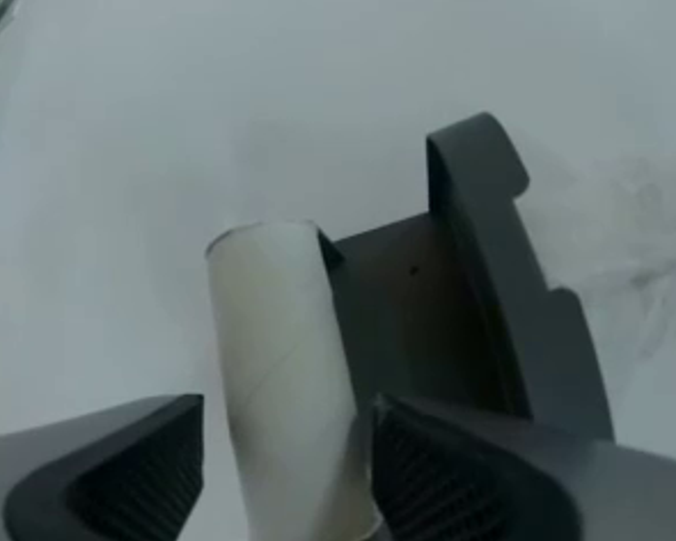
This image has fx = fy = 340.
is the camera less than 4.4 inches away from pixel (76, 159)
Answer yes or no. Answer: No.
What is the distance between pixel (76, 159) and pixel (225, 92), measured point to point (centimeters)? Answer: Roughly 18.2 centimeters in a straight line.
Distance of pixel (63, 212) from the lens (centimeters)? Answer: I'd say 26.6 centimeters.
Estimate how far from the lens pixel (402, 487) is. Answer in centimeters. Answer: 7.9 centimeters.
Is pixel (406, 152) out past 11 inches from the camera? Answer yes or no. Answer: No.
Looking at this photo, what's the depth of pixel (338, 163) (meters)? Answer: That's 0.204 meters.
